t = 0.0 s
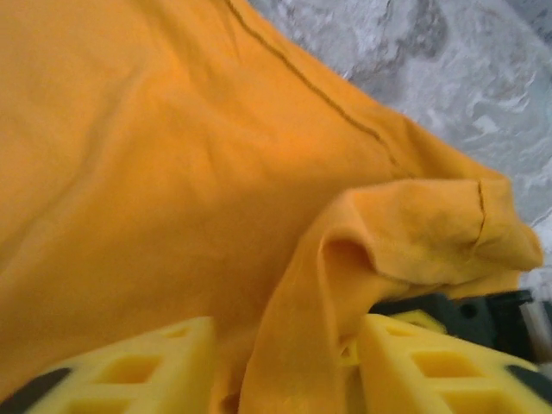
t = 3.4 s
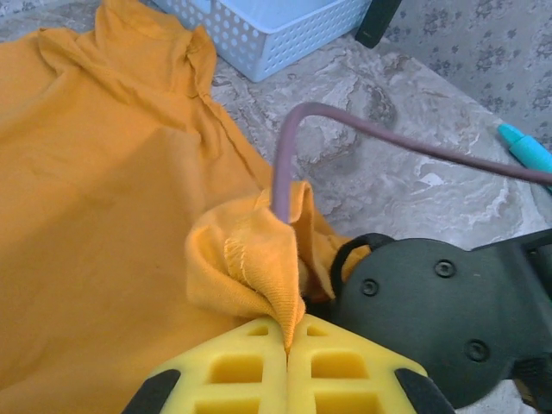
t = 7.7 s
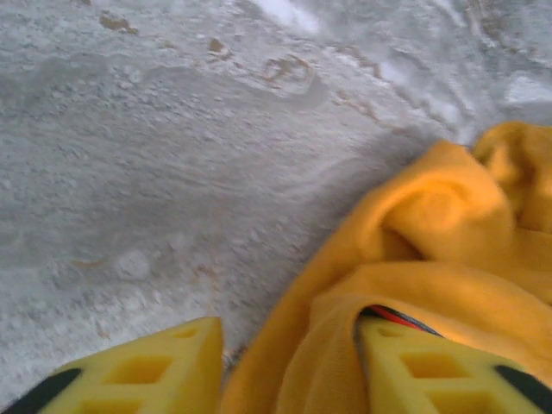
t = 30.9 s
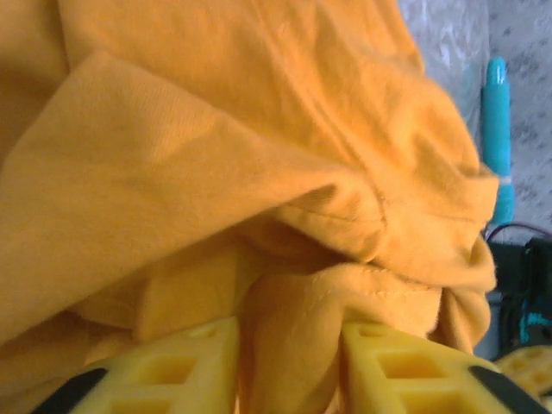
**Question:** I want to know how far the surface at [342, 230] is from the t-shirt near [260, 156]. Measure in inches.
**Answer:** Around 1.3 in

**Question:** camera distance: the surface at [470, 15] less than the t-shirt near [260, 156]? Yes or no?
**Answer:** No

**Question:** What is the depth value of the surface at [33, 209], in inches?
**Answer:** Around 2.6 in

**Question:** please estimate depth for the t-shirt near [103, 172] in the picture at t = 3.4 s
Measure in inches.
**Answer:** Around 12.7 in

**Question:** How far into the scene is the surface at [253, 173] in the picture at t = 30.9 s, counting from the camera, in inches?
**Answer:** Around 2.9 in

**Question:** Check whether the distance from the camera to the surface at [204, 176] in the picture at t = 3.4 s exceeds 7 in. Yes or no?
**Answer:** Yes

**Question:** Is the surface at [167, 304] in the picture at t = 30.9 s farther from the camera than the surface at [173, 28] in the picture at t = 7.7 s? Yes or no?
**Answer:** No

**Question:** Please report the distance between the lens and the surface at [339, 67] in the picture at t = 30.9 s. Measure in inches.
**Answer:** Around 4.5 in

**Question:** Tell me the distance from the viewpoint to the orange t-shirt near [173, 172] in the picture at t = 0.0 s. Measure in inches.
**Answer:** Around 7.3 in

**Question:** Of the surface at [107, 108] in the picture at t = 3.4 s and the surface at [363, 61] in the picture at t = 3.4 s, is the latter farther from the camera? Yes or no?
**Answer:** Yes

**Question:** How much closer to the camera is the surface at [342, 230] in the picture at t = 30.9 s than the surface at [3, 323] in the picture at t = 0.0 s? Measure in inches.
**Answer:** 1.6 in

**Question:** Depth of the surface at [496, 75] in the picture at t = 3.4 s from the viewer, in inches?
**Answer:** Around 23.0 in

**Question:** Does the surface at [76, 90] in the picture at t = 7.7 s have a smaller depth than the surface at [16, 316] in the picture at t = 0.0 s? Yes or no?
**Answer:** Yes

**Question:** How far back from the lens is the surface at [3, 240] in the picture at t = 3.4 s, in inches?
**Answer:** Around 10.6 in

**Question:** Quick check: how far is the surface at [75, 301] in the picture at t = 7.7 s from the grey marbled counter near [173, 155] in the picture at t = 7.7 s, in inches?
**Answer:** Around 2.3 in

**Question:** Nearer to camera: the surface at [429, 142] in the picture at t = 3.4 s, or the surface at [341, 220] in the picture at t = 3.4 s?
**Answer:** The surface at [341, 220] in the picture at t = 3.4 s

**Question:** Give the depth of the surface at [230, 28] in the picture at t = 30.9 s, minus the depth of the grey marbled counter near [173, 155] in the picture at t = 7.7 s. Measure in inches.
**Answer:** -1.0 in

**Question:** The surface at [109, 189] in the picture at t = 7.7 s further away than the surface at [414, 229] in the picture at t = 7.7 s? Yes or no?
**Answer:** No

